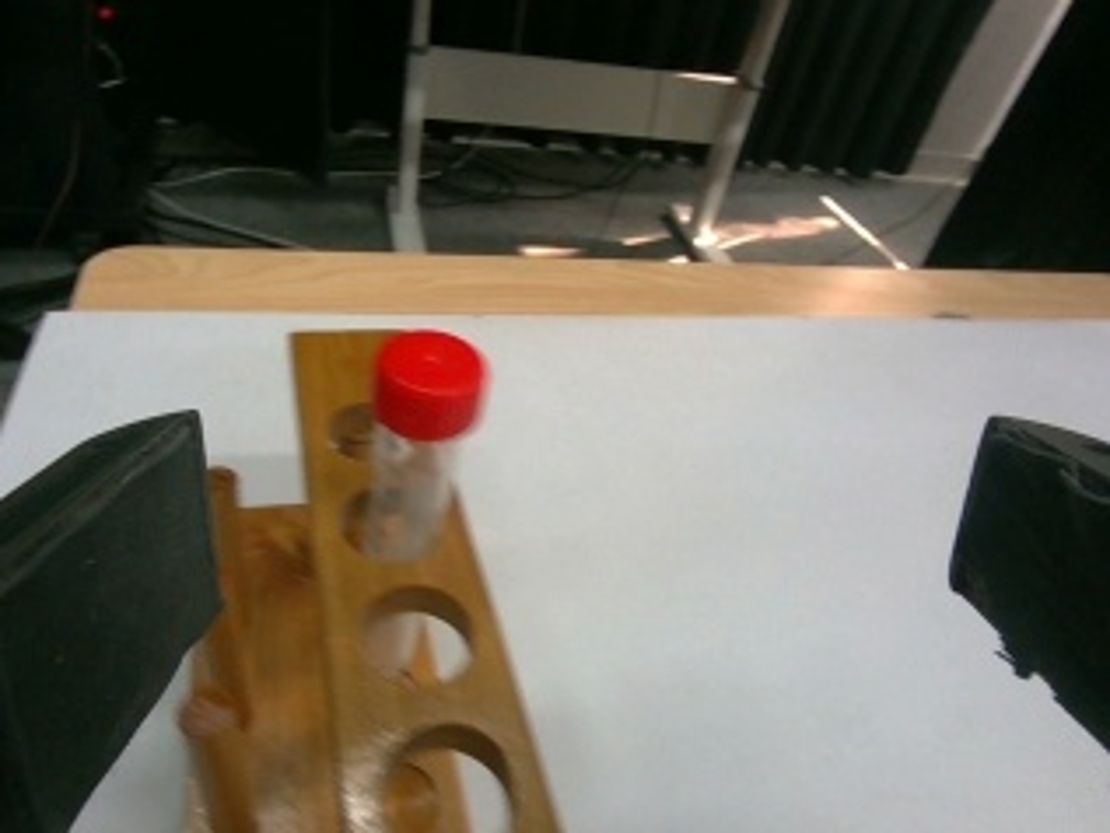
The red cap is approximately 1.9 cm in width.
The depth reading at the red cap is 13.6 cm.
